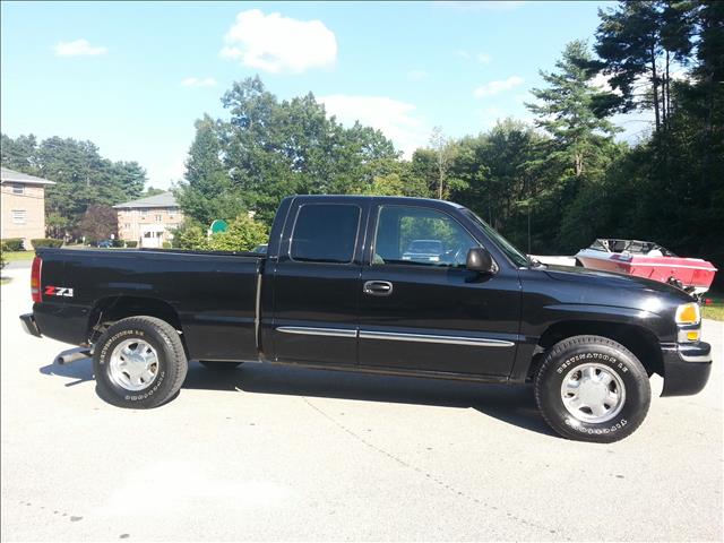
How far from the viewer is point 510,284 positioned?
4.59m

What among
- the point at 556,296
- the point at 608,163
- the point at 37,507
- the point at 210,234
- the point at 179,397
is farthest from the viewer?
the point at 608,163

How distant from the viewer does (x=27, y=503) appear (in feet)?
11.0

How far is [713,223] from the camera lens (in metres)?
23.2

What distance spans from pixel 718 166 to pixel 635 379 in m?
23.4

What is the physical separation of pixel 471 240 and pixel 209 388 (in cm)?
311

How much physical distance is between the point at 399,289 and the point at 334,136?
212 feet

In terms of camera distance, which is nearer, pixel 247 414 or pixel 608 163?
pixel 247 414

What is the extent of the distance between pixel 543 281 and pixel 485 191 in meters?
53.9

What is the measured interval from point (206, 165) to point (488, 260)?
2983 inches

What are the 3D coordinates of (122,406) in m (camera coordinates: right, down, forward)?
(-2.16, 1.22, 5.10)

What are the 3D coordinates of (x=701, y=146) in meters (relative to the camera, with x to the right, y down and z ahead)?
(14.43, -5.31, 23.95)

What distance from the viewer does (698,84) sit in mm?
23781

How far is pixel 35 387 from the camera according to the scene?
18.8 ft

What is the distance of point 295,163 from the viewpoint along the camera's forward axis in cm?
7544

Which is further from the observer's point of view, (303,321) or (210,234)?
(210,234)

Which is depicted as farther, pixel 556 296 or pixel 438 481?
pixel 556 296

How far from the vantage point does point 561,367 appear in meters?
4.48

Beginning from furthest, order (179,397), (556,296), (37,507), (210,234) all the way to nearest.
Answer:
(210,234)
(179,397)
(556,296)
(37,507)

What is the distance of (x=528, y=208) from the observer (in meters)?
49.5

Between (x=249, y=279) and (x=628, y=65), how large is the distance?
32.6 meters

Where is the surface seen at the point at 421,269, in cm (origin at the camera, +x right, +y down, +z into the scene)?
(50, -1, 473)

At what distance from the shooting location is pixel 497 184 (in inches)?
2197
